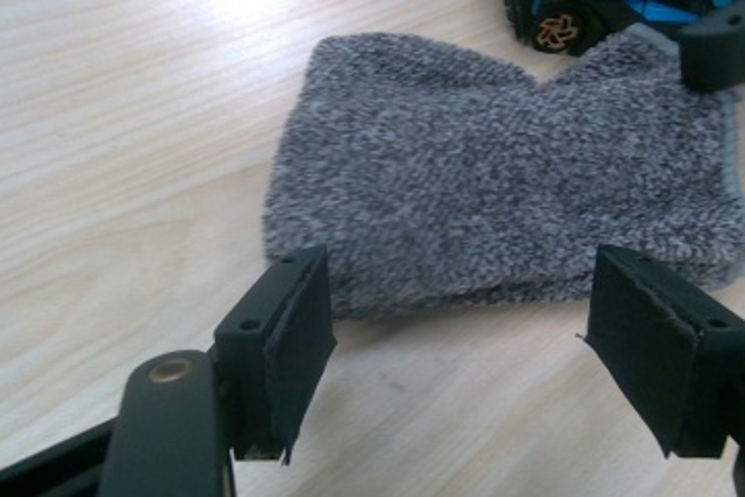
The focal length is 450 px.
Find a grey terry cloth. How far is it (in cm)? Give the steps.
Position in the image: (462, 172)
Edge pixels: (272, 184), (736, 143)
Apparent size = sqrt((736 - 272)^2 + (184 - 143)^2) = 466 px
True size: about 12.5 cm
Distance from the camera = focal length * true size / apparent size = 450 * 12.5 / 466 = 12.1 cm
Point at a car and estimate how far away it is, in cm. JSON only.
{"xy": [561, 25], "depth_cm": 18.9}
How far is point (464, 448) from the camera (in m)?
0.125
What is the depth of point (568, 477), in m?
0.126
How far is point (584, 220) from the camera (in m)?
0.124
